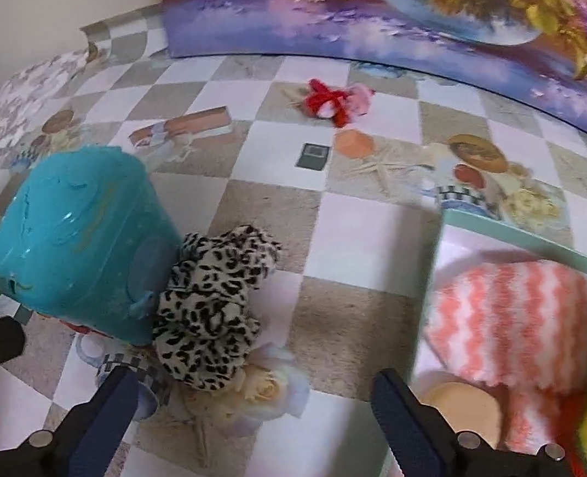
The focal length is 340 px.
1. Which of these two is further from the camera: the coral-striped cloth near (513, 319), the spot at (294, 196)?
The spot at (294, 196) is more distant.
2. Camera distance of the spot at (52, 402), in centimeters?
It's about 15.4 centimeters away.
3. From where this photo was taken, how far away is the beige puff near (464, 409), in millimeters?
It's 131 millimeters away.
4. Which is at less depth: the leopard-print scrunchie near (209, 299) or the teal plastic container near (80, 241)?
The teal plastic container, I think.
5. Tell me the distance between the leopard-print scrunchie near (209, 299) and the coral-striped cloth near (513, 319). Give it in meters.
0.152 meters or so.
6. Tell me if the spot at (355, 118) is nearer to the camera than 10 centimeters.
no
